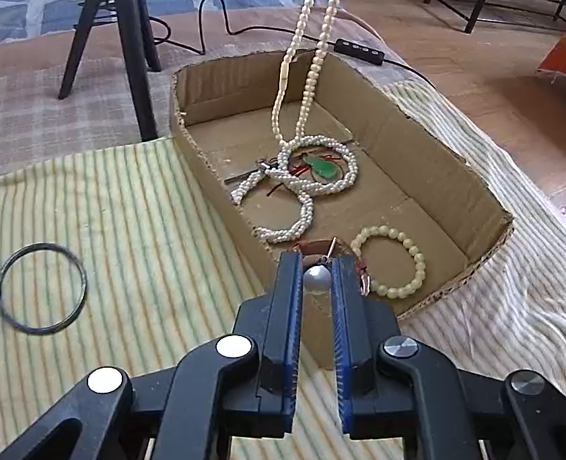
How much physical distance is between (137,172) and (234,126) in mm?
102

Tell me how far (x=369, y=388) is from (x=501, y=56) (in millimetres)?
1850

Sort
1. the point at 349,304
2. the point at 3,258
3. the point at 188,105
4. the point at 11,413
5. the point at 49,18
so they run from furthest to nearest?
the point at 49,18 > the point at 188,105 > the point at 3,258 > the point at 11,413 > the point at 349,304

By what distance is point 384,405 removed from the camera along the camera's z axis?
0.068 metres

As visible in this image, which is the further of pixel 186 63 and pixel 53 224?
pixel 186 63

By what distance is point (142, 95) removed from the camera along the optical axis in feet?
1.107

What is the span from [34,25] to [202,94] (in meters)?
0.371

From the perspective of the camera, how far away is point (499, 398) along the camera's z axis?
0.064 metres

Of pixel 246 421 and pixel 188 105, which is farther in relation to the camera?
pixel 188 105

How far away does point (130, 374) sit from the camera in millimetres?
229

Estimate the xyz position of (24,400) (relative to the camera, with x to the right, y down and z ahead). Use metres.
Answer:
(-0.156, 0.110, 0.200)

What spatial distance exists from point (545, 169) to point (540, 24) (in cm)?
172.7

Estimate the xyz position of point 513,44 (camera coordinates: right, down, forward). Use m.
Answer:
(1.125, -0.867, 1.641)

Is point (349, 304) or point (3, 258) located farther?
point (3, 258)

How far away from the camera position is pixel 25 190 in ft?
0.960

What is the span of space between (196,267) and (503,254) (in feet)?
0.843

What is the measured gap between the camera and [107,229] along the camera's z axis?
0.944ft

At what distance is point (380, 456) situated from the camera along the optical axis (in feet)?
0.722

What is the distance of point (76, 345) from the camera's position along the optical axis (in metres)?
0.231

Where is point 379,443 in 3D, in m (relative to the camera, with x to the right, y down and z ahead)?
(0.055, 0.133, 0.225)

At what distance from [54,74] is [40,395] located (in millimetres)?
349

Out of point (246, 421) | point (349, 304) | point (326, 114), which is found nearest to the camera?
point (246, 421)

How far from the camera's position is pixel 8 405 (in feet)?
0.641
